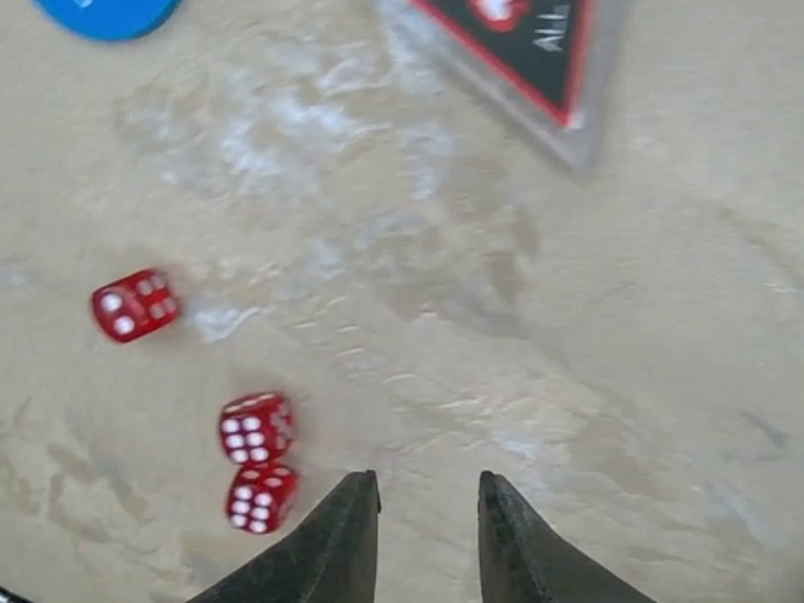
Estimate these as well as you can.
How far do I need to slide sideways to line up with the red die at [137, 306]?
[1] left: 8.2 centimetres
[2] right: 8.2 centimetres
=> [1]
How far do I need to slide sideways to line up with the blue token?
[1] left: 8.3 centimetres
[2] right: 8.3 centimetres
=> [1]
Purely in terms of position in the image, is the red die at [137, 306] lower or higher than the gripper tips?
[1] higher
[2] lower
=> [1]
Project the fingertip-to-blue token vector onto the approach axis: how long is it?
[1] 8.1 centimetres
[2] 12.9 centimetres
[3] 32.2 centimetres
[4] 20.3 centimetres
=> [2]
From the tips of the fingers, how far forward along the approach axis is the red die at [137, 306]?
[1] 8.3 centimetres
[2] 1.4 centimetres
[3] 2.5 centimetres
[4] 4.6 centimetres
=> [1]
